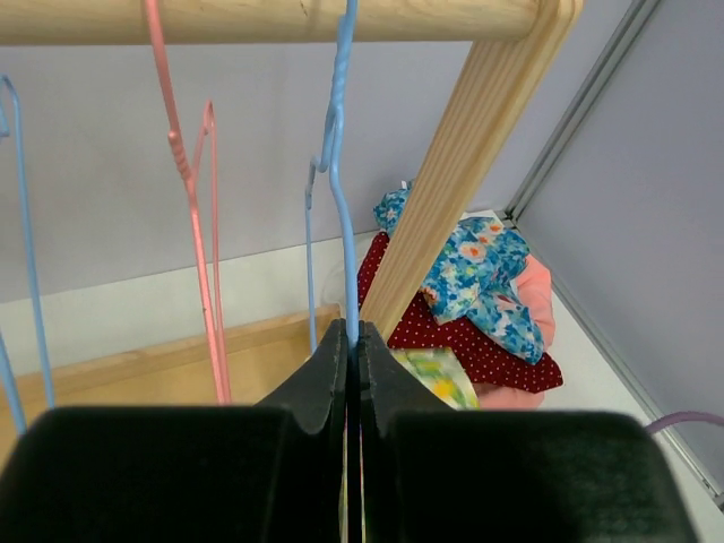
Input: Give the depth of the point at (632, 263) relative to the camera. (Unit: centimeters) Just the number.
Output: 79.4
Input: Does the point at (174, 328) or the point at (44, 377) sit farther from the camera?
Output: point at (174, 328)
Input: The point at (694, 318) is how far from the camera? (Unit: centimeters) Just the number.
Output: 72.2
